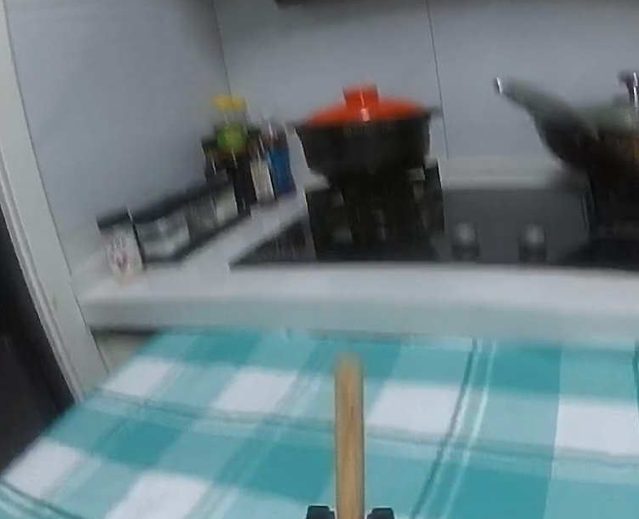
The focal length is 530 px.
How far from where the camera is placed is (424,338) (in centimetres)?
56.0

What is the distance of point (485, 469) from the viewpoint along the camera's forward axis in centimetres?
36.5

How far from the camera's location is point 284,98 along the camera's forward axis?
1.148 meters

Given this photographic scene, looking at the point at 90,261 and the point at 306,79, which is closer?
the point at 90,261

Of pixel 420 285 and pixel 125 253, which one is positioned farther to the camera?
pixel 125 253

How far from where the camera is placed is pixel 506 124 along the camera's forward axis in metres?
0.985

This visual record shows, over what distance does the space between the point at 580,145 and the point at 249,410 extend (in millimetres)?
522

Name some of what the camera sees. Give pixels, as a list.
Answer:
- wooden chopstick (350, 458)

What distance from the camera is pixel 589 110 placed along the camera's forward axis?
2.120 feet

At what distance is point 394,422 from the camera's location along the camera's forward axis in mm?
444

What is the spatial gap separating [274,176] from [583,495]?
35.95 inches

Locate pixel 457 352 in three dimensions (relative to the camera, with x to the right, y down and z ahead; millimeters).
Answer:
(144, 94, 527)

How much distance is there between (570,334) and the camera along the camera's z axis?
48.7 cm

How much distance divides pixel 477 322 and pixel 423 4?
728 mm

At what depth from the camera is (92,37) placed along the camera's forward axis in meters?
0.799

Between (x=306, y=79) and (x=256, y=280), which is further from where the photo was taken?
(x=306, y=79)

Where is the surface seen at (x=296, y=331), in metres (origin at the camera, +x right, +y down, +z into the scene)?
(-0.028, 0.087, 0.628)

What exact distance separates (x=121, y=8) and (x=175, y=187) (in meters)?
0.381
